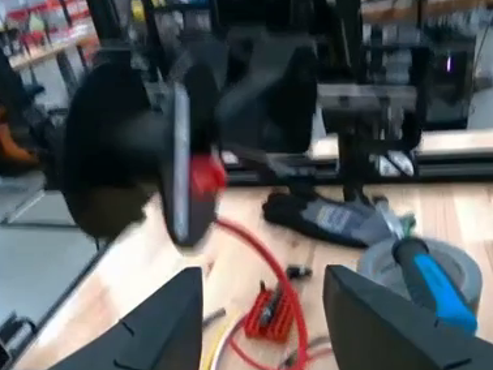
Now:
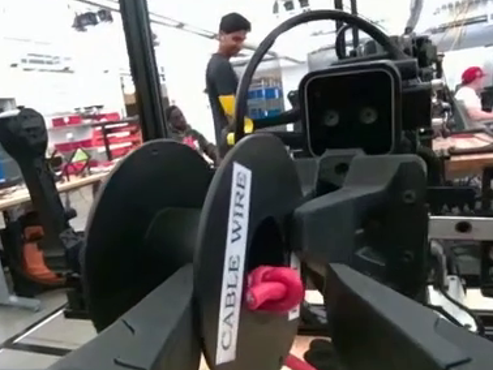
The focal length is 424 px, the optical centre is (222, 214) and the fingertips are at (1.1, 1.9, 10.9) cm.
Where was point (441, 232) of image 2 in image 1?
[329, 104]
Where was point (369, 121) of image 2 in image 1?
out of view
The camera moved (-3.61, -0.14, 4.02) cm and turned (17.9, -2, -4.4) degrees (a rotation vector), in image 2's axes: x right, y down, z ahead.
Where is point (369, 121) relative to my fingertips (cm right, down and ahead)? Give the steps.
Match in image 1: out of view, so can't triangulate
Estimated depth ≈ 21.2 cm
Right of the camera = (x - centre x) * depth / focal length = (369 - 222) * 21.2 / 424 = 7.4 cm
Down from the camera = (y - centre y) * depth / focal length = (121 - 214) * 21.2 / 424 = -4.6 cm
Offset = (right, down, depth) - fingertips = (7.4, -4.6, 21.2) - (1.1, 1.9, 10.9) = (6.3, -6.5, 10.3) cm
Between the fingers? no
